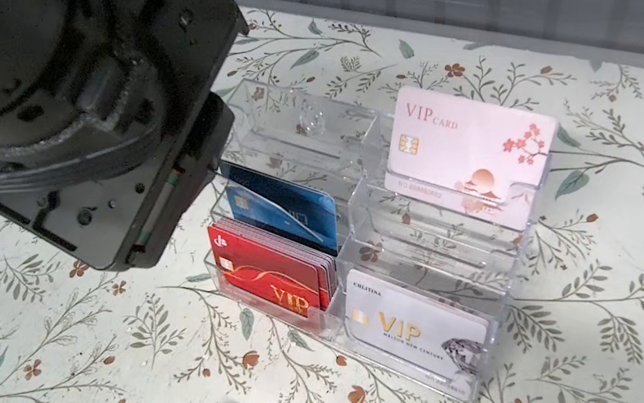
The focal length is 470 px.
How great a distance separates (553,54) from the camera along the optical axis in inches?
16.57

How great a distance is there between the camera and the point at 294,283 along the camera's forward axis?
29.9 cm

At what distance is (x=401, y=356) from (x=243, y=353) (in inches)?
4.31

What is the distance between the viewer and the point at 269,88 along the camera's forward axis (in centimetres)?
47.8

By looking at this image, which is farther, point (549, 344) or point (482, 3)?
point (482, 3)

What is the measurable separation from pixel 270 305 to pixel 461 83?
25.3 centimetres

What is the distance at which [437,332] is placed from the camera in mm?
254

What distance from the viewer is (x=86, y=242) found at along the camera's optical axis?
0.579 feet

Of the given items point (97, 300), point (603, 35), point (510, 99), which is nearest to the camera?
point (97, 300)

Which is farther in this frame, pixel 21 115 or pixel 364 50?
pixel 364 50

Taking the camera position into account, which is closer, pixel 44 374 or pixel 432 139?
pixel 432 139

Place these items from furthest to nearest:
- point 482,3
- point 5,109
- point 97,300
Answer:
1. point 482,3
2. point 97,300
3. point 5,109

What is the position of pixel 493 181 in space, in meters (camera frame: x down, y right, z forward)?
(-0.009, 0.094, 0.248)

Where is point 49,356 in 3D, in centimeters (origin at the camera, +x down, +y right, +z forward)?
(10.7, -19.4, 35.3)

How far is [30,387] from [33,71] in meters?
0.301

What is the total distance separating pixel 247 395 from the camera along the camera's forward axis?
29.8cm

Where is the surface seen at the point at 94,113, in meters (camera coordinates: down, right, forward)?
(-0.020, -0.058, 0.134)

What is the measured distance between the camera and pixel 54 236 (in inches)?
7.07

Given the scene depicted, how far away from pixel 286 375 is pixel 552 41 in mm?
394

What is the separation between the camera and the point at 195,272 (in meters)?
0.368

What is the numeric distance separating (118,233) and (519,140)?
188 millimetres

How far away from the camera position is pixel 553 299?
28.5 cm

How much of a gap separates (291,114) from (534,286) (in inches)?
10.20
